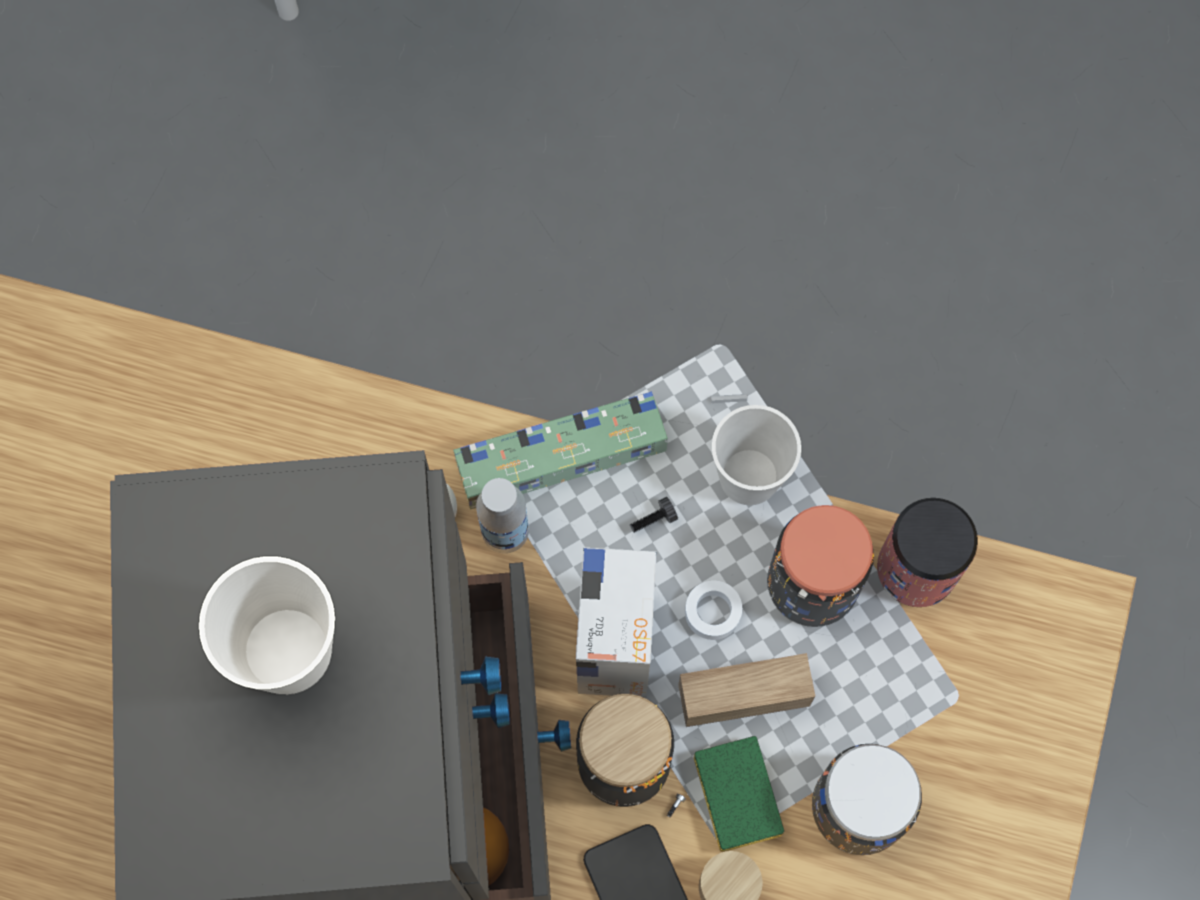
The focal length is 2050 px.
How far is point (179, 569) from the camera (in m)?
1.423
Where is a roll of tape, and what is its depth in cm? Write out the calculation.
Pixel: (716, 591)
Edge pixels: (713, 581), (713, 639)
Span in pixels = 639 - 581 = 58 px
Real span ≈ 5.2 cm
Distance = focal length * real span / span in pixels = 2050 * 5.2 / 58 = 183.8 cm
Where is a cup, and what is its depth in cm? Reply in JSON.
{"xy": [269, 625], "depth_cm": 140.7}
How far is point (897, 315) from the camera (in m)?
2.700
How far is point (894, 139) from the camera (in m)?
2.776
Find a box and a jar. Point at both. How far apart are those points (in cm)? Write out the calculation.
Box: pixel (565, 447), depth ≈ 185.9 cm
Jar: pixel (624, 750), depth ≈ 169.9 cm
Difference in the image plane ≈ 25.7 cm
Depth difference = 185.9 - 169.9 = 16.0 cm
Total distance = sqrt(difference in the image plane^2 + depth difference^2) = sqrt(25.7^2 + 16.0^2) = 30.3 cm
